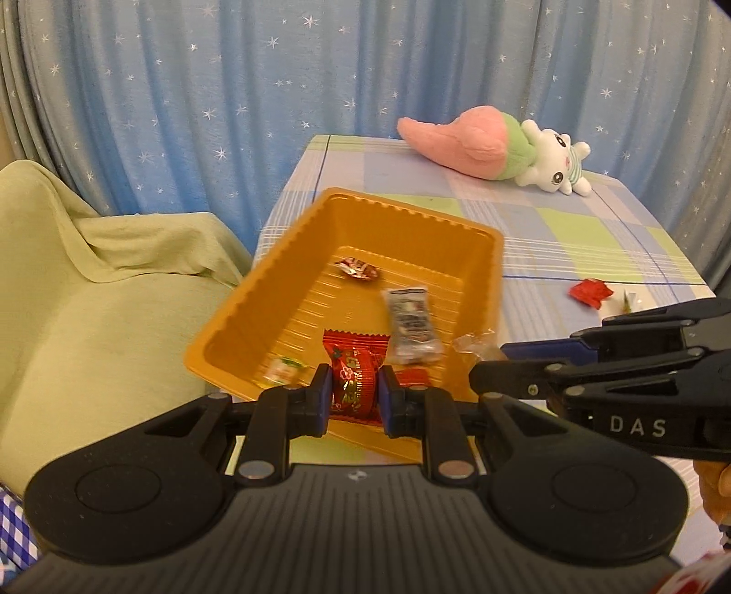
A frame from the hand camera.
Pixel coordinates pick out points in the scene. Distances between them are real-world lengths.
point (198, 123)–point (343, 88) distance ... 37 centimetres
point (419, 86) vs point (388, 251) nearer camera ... Point (388, 251)
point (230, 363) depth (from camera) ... 26 centimetres
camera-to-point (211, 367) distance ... 22 centimetres
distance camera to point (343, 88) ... 67 centimetres
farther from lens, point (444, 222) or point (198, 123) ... Point (198, 123)
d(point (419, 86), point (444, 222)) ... 51 centimetres
